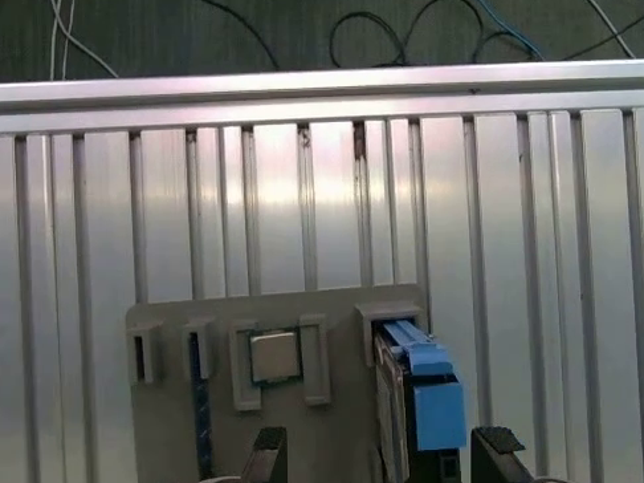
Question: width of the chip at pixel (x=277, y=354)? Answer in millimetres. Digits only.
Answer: 32

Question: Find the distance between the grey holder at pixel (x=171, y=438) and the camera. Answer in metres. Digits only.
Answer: 0.358

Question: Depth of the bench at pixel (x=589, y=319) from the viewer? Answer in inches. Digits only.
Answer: 15.2

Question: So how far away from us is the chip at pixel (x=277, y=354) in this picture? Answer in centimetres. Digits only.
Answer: 35.5

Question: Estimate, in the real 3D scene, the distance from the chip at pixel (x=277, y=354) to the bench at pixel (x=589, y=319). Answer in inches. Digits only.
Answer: 9.0

